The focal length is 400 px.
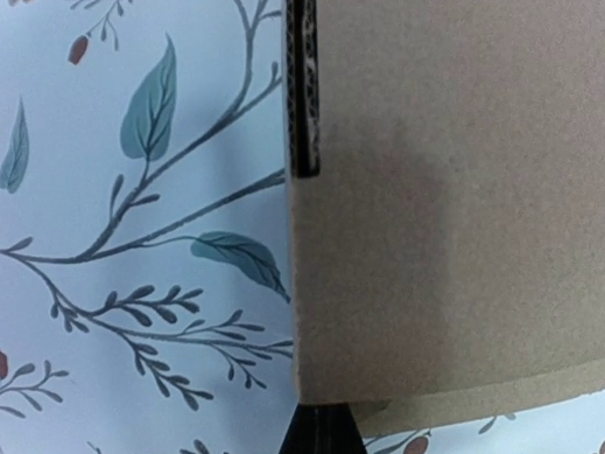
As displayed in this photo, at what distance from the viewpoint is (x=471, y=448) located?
0.103 m

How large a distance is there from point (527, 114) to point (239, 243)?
7.8 centimetres

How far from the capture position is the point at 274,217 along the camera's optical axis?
0.095 m

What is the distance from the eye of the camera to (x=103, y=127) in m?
0.092

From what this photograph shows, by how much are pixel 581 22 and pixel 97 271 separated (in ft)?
0.495

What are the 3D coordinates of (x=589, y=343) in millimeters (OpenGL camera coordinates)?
(82, -35, -91)

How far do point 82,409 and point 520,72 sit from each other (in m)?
0.155

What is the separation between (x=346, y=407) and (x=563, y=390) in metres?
0.072

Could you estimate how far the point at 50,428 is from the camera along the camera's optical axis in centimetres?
10.2

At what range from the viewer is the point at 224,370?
0.099m

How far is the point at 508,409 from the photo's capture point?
0.100 meters

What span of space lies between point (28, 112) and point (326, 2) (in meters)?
0.087

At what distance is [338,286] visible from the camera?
90 millimetres

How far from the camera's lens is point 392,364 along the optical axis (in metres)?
0.094

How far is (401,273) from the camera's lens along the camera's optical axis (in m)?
0.089

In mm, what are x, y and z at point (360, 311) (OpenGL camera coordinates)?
(14, -20, -91)

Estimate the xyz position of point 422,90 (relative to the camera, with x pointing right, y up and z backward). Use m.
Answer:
(0.027, 0.031, -0.084)
